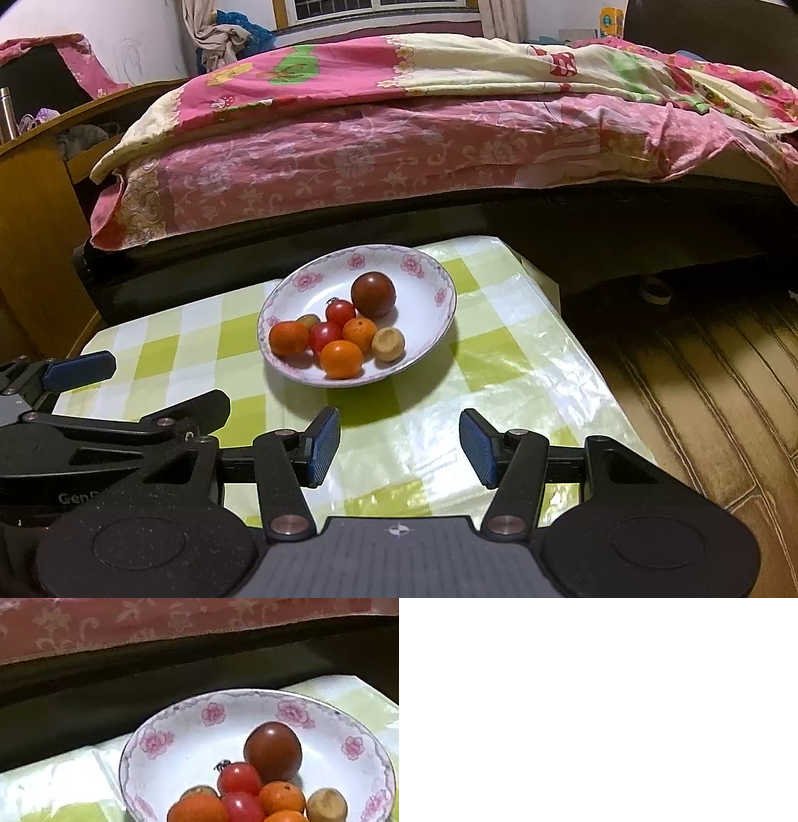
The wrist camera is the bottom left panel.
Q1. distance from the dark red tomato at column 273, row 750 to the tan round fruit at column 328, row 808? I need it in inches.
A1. Approximately 2.3 in.

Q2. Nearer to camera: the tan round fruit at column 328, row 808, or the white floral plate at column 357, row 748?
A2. That's the tan round fruit.

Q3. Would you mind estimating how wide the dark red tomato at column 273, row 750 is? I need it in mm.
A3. roughly 37 mm

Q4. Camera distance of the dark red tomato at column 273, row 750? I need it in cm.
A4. Roughly 33.5 cm.

